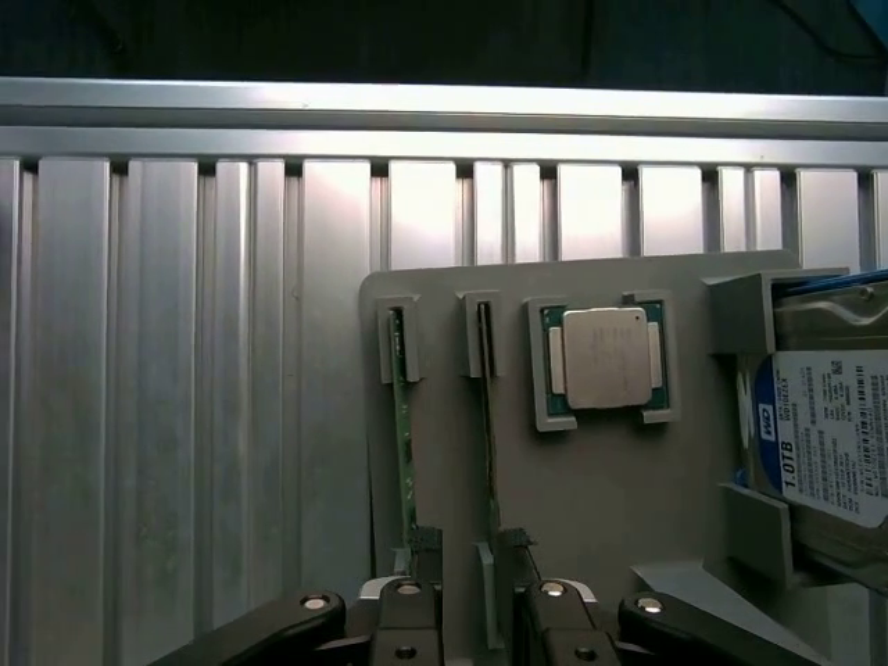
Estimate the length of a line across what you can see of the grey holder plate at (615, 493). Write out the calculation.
True size ≈ 15.1 cm
Opposite edges: (577, 262), (596, 595)
Apparent size = √((596 − 577)² + (595 − 262)²) = 334 px
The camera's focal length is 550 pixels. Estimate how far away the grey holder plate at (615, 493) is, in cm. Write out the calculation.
Distance from the camera = focal length × true size / apparent size = 550 × 15.1 / 334 = 24.9 cm
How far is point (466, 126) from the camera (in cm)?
26.2
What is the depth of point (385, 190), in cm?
25.9
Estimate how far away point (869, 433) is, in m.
0.176
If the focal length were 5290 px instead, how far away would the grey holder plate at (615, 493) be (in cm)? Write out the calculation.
Distance from the camera = focal length × true size / apparent size = 5290 × 15.1 / 334 = 239.2 cm
